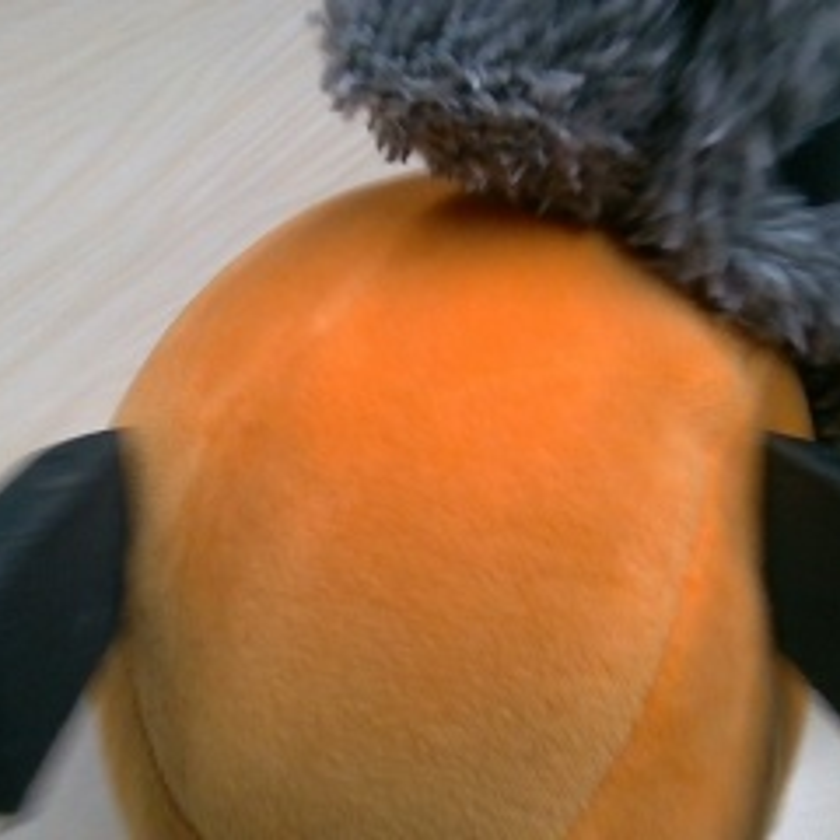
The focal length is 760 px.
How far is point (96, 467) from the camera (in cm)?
7.9
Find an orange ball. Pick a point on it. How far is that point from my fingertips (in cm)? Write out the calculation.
Where the fingertips would meet: at (432, 470), depth ≈ 11.4 cm
Orange ball: at (432, 526), depth ≈ 7.5 cm
Forward = object depth - fingertip depth = 7.5 - 11.4 = -3.9 cm
Right of the fingertips ≈ -0.3 cm
Down from the fingertips ≈ 0.3 cm
Distance = sqrt(forward^2 + right^2 + down^2) = sqrt((-3.9)^2 + (-0.3)^2 + 0.3^2) = 3.9 cm
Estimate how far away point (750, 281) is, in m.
0.087
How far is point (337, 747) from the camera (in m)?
0.072
